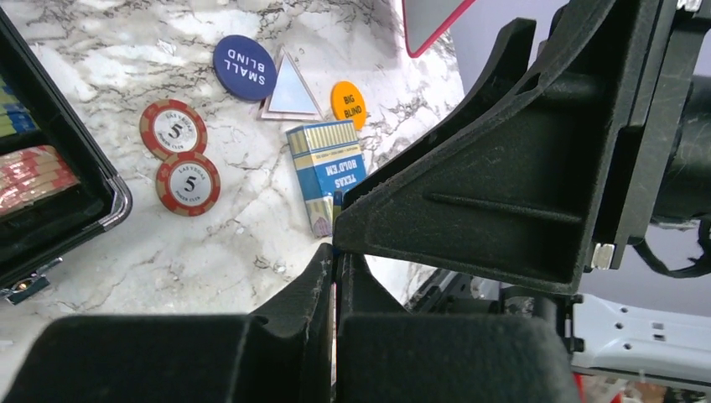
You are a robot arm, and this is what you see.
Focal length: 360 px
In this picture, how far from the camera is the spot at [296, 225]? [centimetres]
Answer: 29.0
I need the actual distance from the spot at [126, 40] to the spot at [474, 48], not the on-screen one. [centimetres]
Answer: 54.9
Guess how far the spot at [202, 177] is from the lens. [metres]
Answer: 0.228
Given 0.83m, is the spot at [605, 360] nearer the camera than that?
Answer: Yes
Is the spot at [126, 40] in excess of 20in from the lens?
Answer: No
